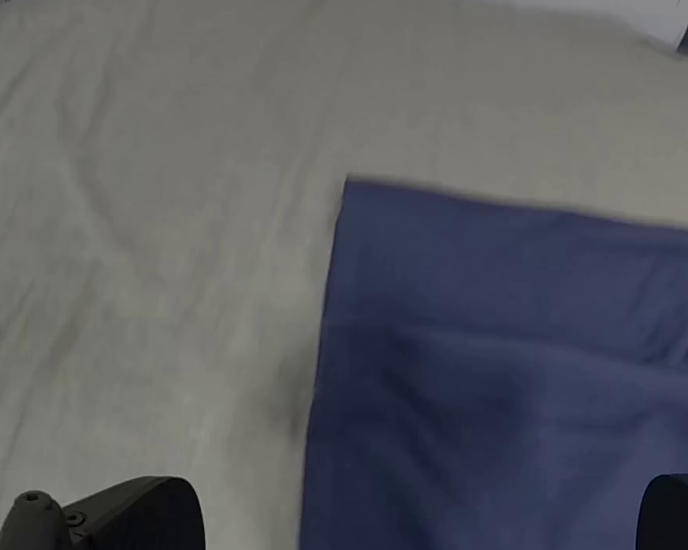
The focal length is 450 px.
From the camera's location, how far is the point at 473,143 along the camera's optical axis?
39.4 cm

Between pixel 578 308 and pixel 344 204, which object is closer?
pixel 578 308

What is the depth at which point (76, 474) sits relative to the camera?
8.28 inches

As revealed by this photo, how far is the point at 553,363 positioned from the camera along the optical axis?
25.7 centimetres

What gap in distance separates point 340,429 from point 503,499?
96mm

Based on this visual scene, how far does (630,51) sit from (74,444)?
94.2cm

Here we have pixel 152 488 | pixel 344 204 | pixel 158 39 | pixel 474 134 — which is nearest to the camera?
pixel 152 488

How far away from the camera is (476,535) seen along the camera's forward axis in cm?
19.8

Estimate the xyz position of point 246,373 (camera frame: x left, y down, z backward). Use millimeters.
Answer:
(57, 56, -253)

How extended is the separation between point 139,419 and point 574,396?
25.9 centimetres

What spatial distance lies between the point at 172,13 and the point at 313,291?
57.6cm

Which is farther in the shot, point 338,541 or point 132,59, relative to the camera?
point 132,59

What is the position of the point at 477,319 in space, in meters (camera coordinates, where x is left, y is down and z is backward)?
(-0.085, 0.029, -0.277)

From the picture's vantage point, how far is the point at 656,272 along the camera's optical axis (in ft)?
0.998

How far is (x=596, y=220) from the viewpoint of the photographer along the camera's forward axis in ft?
1.105

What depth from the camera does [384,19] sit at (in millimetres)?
596

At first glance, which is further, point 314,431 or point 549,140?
point 549,140

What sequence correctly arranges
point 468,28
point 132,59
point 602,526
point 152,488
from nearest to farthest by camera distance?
point 152,488 < point 602,526 < point 132,59 < point 468,28

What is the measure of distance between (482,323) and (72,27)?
75.6 cm

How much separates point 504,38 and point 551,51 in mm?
75

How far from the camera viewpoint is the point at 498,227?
1.071 ft

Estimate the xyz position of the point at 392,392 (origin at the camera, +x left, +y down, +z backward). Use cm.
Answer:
(-2.6, 6.7, -24.5)

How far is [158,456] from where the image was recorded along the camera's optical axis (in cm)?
22.1
